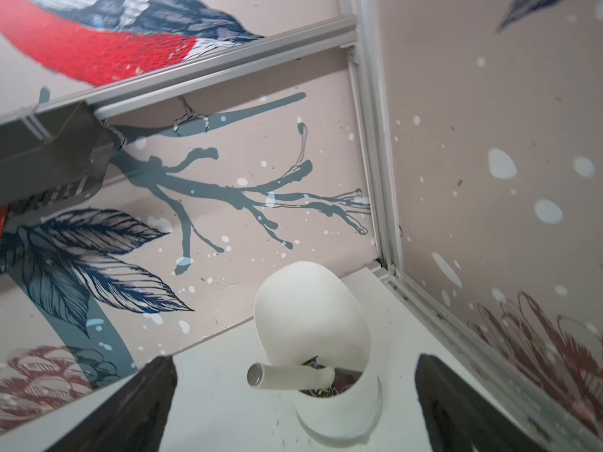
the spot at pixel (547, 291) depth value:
12 inches
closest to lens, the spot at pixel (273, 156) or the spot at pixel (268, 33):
the spot at pixel (268, 33)
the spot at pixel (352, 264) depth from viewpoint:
24 inches
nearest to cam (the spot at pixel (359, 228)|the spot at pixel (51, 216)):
the spot at pixel (51, 216)
